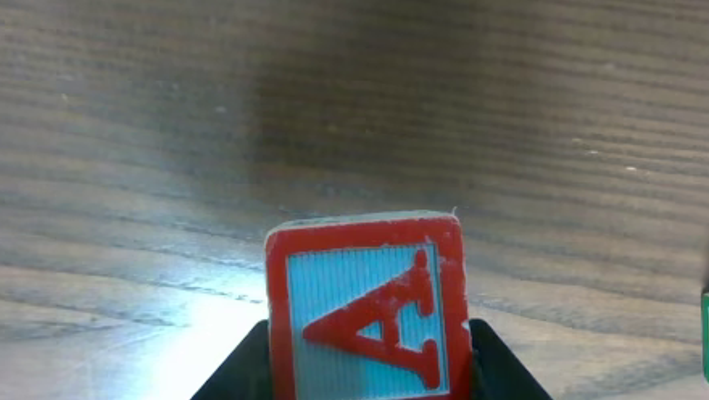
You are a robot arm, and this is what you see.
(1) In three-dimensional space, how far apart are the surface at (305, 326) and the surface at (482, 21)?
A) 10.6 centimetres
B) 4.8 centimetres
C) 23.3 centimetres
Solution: A
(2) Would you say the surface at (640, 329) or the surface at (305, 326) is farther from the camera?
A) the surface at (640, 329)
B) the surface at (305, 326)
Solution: A
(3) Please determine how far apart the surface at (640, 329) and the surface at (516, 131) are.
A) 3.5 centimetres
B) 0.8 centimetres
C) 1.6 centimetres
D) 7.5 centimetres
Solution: D
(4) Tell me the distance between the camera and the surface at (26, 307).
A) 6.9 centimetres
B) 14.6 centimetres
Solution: B
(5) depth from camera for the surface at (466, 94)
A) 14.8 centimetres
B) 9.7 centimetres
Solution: A
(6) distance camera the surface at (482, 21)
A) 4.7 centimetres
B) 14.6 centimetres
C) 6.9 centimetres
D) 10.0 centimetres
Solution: B
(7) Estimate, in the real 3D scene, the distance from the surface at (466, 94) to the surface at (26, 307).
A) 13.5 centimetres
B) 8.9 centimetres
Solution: A
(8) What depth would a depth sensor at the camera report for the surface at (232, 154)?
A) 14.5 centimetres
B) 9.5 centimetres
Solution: A
